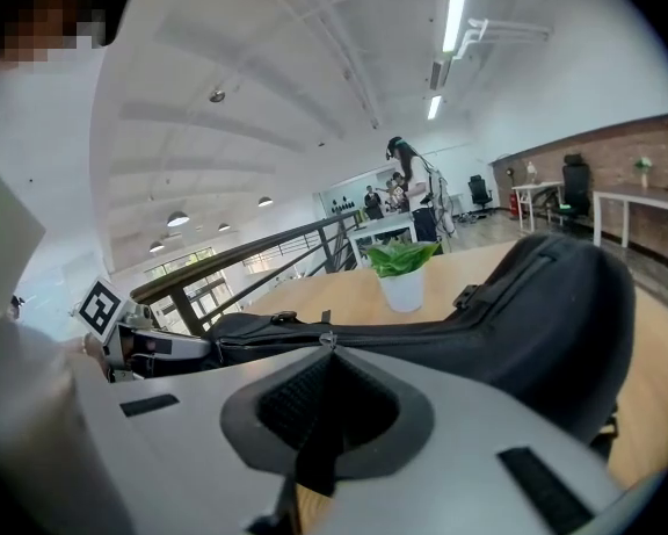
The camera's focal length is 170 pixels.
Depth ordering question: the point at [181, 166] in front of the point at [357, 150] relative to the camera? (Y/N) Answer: Y
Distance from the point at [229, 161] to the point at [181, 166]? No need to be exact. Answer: 1.4m
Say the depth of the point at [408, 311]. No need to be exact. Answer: 0.4m
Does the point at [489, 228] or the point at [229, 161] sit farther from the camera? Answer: the point at [229, 161]
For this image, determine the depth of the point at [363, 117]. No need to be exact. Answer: 4.1m
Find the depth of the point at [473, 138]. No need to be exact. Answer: 3.4m
